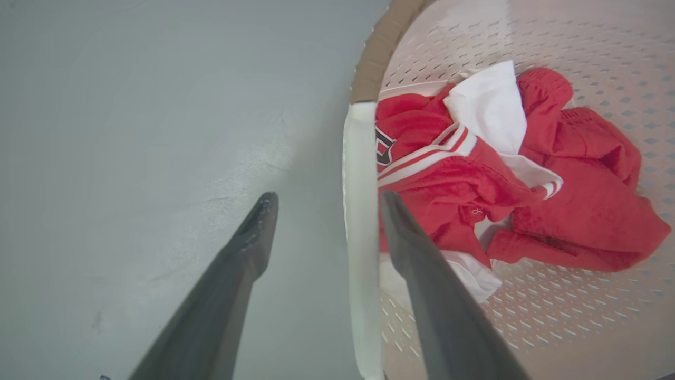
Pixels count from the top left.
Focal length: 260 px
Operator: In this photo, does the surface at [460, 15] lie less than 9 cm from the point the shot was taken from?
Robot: no
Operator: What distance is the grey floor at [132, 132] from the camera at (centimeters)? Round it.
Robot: 25
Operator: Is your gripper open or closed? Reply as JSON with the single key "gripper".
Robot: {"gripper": "open"}
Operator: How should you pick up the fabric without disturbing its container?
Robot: Pinch a loose fold of the cloth and lift it slowly straight up, keeping your fingers clear of the rim.
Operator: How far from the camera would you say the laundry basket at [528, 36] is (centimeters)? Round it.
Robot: 17
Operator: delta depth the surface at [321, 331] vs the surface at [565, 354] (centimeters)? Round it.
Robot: 12
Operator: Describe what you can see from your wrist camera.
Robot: A pale basket with perforated sides sits on the right, holding crumpled red and white fabric. The rest of the view is mostly a plain grey surface. Two dark gripper fingers reach in from the bottom, on either side of the basket's rim.
